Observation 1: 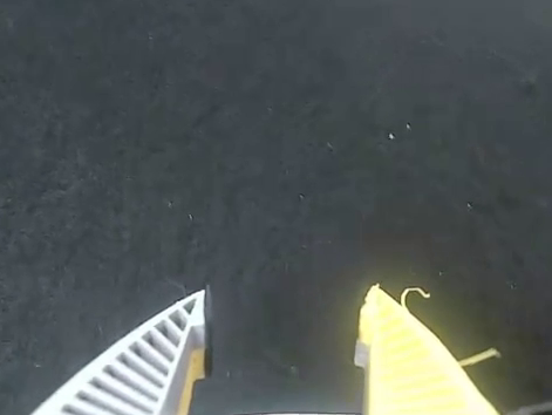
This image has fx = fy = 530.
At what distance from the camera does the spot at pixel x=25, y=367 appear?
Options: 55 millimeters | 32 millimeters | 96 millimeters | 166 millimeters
166 millimeters
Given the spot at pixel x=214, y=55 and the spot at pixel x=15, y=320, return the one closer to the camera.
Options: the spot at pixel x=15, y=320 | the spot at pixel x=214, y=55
the spot at pixel x=15, y=320
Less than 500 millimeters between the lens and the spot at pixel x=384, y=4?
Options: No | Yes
Yes
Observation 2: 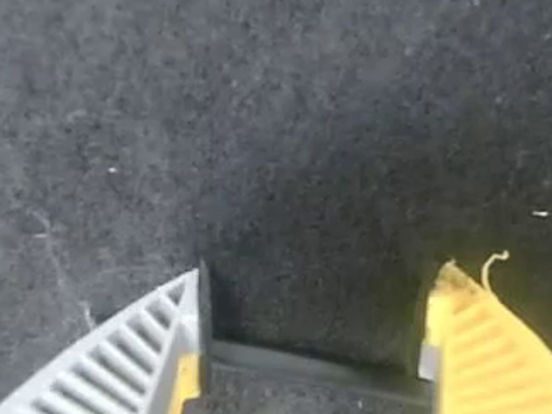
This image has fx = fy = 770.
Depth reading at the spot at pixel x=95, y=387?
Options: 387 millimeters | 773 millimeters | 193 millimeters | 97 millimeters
97 millimeters
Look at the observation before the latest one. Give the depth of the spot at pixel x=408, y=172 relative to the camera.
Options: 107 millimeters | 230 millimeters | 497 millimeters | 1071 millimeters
230 millimeters
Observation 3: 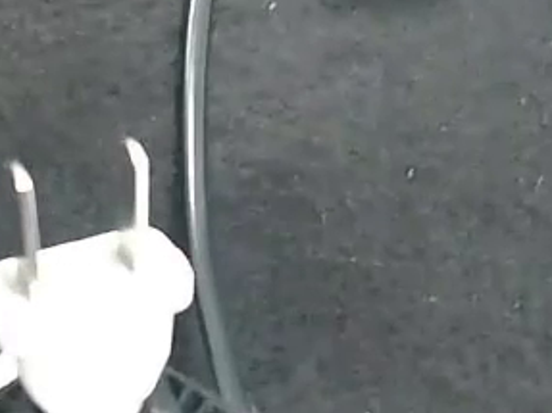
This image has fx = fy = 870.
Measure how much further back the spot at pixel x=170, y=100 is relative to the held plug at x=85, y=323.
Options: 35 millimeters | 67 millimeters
67 millimeters
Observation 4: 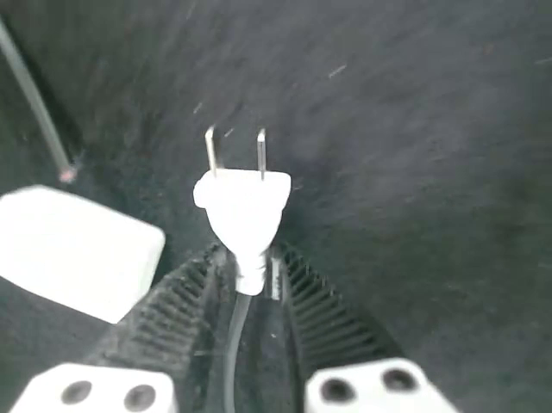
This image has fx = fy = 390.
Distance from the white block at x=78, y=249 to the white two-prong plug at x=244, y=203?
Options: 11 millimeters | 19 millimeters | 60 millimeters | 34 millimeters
60 millimeters
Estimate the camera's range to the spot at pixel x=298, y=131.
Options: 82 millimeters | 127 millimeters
127 millimeters
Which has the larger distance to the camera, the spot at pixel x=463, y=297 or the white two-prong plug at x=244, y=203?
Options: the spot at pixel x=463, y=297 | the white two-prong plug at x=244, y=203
the spot at pixel x=463, y=297
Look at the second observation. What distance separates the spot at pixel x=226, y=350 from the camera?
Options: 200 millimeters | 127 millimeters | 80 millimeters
127 millimeters
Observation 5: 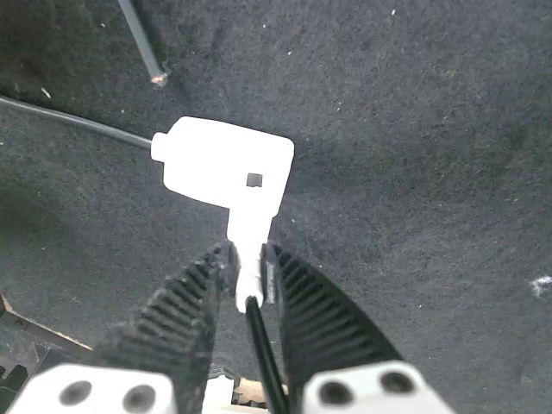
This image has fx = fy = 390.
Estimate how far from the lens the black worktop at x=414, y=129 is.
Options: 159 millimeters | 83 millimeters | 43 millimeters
159 millimeters
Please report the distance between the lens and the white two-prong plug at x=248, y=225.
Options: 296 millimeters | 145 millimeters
145 millimeters
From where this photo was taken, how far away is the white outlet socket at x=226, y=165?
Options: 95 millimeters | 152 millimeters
152 millimeters
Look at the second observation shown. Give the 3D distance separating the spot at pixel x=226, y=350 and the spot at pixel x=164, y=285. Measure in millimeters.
18 millimeters
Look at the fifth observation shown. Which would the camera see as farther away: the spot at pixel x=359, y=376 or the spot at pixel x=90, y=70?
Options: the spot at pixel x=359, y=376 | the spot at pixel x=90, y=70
the spot at pixel x=90, y=70
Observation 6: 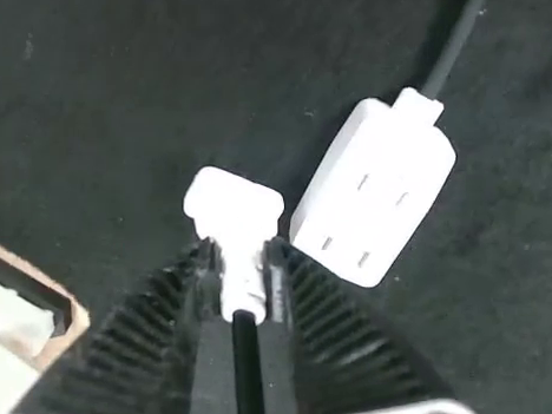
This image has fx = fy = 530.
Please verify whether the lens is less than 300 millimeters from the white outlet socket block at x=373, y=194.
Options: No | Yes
Yes
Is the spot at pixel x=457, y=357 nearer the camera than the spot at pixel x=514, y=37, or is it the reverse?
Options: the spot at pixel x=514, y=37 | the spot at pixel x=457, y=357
the spot at pixel x=514, y=37
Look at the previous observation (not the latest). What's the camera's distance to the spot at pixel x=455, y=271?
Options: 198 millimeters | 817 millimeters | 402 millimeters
198 millimeters
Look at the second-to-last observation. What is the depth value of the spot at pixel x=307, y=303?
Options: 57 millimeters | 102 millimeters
102 millimeters
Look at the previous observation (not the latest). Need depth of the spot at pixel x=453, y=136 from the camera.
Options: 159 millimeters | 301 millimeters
159 millimeters
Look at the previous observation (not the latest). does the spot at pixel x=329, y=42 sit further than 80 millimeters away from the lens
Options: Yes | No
Yes
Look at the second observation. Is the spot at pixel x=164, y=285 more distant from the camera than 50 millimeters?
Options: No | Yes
Yes
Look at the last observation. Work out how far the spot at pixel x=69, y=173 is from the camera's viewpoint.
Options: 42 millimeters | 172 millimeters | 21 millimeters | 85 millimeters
172 millimeters
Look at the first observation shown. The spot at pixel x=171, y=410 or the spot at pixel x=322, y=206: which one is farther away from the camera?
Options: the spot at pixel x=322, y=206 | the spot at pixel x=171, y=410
the spot at pixel x=322, y=206
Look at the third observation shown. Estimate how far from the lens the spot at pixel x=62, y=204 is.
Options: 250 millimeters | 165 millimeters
165 millimeters
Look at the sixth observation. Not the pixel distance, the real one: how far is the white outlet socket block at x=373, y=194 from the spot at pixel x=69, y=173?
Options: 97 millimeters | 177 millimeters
97 millimeters
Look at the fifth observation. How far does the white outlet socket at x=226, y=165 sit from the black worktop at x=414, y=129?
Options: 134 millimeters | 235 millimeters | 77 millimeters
77 millimeters
